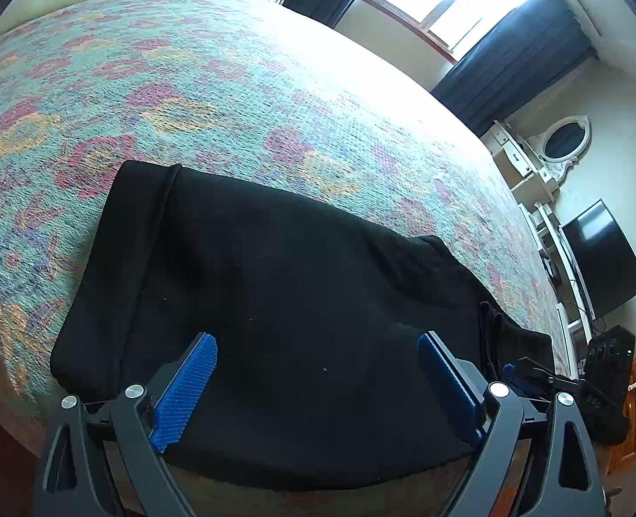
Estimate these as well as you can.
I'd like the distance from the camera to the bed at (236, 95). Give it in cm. Roughly 28.4 centimeters from the viewpoint.
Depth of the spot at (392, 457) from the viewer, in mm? Estimated at 146 millimeters.
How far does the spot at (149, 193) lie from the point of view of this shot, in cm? The spot at (149, 193) sits about 14.1 centimeters away.
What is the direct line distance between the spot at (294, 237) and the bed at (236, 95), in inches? ~9.2 inches
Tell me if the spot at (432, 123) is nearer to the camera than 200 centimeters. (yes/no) yes
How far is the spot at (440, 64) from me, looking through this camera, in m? About 2.039 meters.
